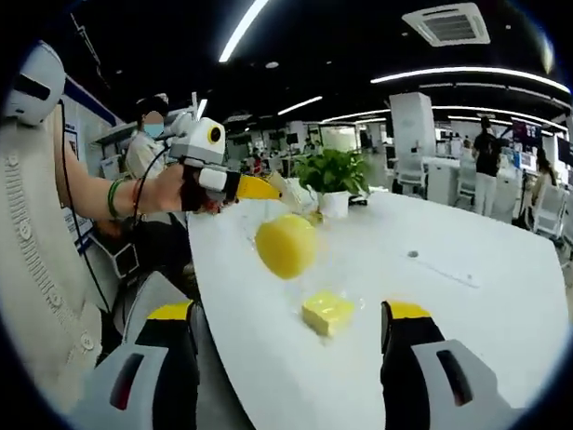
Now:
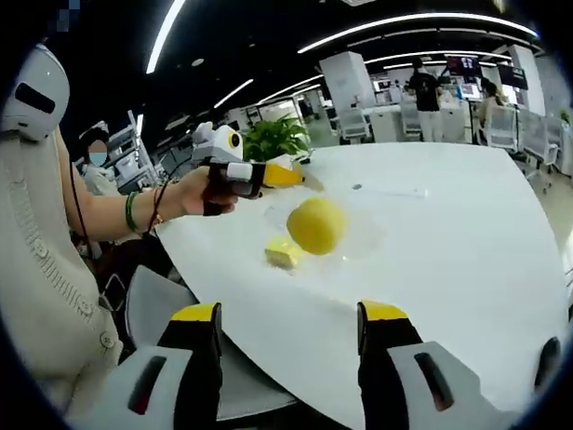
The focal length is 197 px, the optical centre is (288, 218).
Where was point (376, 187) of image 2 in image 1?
[431, 260]
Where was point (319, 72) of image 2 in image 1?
[387, 106]
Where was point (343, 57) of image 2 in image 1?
[413, 97]
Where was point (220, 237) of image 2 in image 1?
[253, 264]
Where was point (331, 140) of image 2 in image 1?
[384, 179]
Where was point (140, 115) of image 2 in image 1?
[204, 100]
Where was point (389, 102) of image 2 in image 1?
[448, 155]
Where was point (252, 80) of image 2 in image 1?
[321, 97]
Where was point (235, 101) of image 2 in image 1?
[299, 114]
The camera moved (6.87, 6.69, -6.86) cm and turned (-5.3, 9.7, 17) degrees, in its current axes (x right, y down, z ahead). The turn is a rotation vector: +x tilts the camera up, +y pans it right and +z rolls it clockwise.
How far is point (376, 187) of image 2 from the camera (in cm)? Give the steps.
Match in image 1: (431, 260)
Lens distortion: too large to triangulate
Estimated depth ≈ 61.0 cm
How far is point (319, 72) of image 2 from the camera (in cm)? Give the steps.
Match in image 1: (387, 106)
Lens distortion: too large to triangulate
Estimated depth ≈ 462.6 cm
